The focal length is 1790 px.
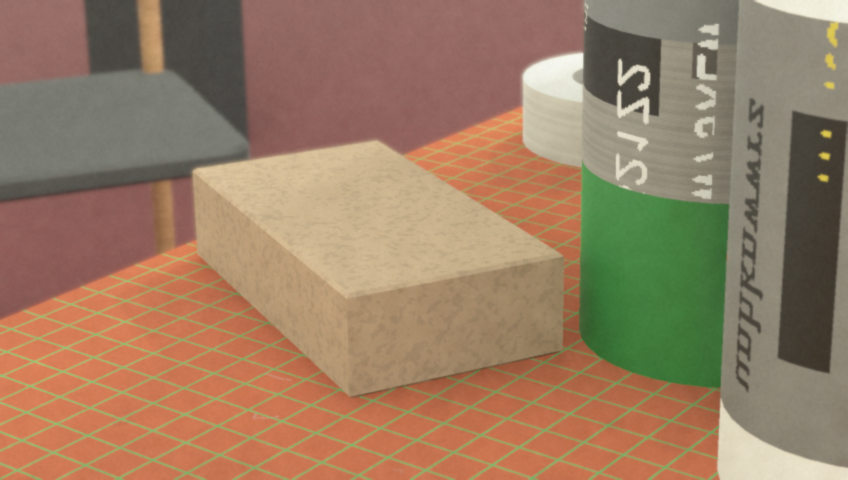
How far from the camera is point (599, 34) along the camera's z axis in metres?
0.36

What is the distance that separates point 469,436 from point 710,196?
67 mm

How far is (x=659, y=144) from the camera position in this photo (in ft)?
1.16

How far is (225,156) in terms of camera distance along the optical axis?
213.1 centimetres

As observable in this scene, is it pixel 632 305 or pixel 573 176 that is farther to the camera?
pixel 573 176

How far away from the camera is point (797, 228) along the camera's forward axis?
0.29 metres

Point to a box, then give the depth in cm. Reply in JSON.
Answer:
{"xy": [378, 266], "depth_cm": 37.1}

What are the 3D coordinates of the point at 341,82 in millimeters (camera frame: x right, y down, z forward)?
(-191, -365, 4151)

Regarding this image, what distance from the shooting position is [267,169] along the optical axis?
1.420 ft

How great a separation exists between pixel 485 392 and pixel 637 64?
0.07 m

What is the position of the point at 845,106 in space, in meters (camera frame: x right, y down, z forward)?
(0.066, -0.021, 0.282)

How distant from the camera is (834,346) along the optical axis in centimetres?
29.6

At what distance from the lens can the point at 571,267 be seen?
0.43m

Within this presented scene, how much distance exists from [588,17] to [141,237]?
2874 mm

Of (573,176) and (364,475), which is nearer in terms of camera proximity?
(364,475)

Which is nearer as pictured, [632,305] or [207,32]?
[632,305]

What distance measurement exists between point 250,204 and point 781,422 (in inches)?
5.85

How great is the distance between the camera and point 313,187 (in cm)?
41.9
